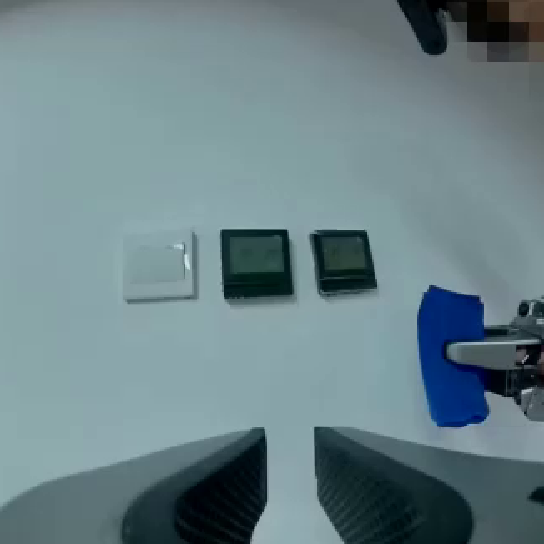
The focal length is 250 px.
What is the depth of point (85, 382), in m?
0.251
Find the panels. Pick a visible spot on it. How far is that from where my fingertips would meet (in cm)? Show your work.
Where the fingertips would meet: at (303, 420), depth ≈ 11.0 cm
Panels: at (256, 261), depth ≈ 31.5 cm
Forward = object depth - fingertip depth = 31.5 - 11.0 = 20.5 cm
Right of the fingertips ≈ -4.6 cm
Down from the fingertips ≈ -10.9 cm
Total distance = sqrt(forward^2 + right^2 + down^2) = sqrt(20.5^2 + (-4.6)^2 + (-10.9)^2) = 23.7 cm
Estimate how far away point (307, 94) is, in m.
0.404
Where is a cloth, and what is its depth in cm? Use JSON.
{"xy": [451, 394], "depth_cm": 23.5}
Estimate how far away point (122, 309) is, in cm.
27.6
